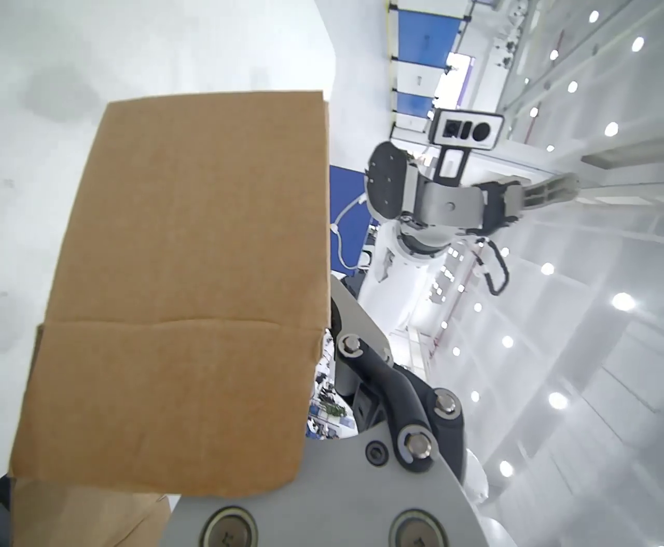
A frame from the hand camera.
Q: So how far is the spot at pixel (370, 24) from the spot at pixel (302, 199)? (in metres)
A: 3.94 m
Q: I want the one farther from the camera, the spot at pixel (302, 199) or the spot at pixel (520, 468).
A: the spot at pixel (520, 468)
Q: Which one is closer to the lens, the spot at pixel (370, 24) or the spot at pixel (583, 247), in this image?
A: the spot at pixel (370, 24)
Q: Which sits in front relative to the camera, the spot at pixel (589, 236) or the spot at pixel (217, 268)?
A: the spot at pixel (217, 268)
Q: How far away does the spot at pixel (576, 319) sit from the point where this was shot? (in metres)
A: 3.75 m
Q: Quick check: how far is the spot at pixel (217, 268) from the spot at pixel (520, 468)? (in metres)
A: 5.71 m
